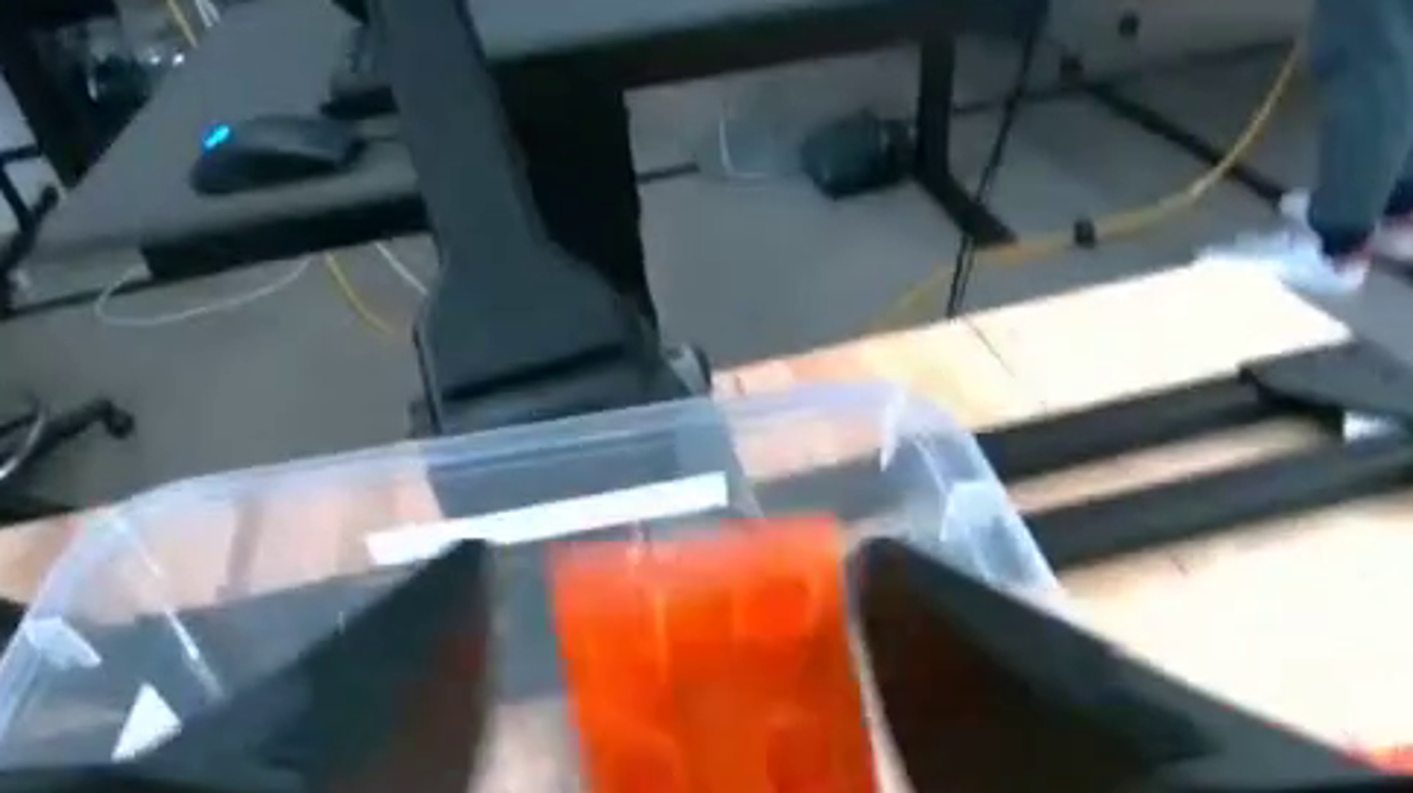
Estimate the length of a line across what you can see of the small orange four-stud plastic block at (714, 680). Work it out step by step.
Physical span ≈ 2.9 cm
Edge pixels: (573, 698), (852, 664)
Span in the image = √((852 − 573)² + (698 − 664)²) = 281 px
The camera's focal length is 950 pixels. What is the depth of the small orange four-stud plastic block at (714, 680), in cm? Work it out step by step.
Distance = focal length × physical span / span in the image = 950 × 2.9 / 281 = 9.8 cm
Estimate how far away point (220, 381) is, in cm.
215.1
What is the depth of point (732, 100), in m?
3.055
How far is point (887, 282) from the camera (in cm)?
208.5
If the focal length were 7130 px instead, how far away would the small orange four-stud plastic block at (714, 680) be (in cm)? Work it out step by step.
Distance = focal length × physical span / span in the image = 7130 × 2.9 / 281 = 73.6 cm
